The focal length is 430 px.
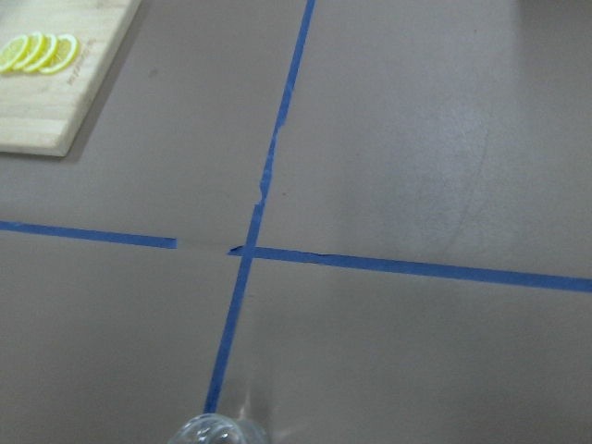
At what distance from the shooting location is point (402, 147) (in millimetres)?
380

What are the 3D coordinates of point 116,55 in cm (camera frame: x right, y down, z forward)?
(-22.0, -20.1, 52.1)

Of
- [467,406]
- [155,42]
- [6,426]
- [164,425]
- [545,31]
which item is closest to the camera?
[467,406]

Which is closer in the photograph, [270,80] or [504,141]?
[504,141]

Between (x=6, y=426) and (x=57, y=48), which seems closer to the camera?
(x=6, y=426)

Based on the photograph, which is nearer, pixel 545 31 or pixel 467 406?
pixel 467 406

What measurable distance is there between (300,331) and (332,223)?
3.70 inches

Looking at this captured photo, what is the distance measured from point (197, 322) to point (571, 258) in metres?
0.290

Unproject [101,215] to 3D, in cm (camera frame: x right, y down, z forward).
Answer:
(-19.4, -0.5, 42.4)

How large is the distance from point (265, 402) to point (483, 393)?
0.153 m

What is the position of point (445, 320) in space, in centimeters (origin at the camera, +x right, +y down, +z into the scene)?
(10.8, 7.3, 31.1)

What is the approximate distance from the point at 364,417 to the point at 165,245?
0.224 metres

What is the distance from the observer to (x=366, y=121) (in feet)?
1.312

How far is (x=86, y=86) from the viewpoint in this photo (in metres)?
0.485

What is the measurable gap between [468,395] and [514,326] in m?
0.059

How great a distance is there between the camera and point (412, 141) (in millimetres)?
380

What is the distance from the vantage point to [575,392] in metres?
0.276

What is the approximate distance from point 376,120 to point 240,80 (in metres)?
0.159

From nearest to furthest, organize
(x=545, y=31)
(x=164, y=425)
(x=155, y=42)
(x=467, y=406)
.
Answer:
1. (x=467, y=406)
2. (x=164, y=425)
3. (x=545, y=31)
4. (x=155, y=42)

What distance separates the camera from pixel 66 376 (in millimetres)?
359

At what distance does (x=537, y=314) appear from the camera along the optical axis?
300mm

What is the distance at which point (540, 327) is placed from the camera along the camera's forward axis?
0.971 ft

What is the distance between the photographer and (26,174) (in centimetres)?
47.1
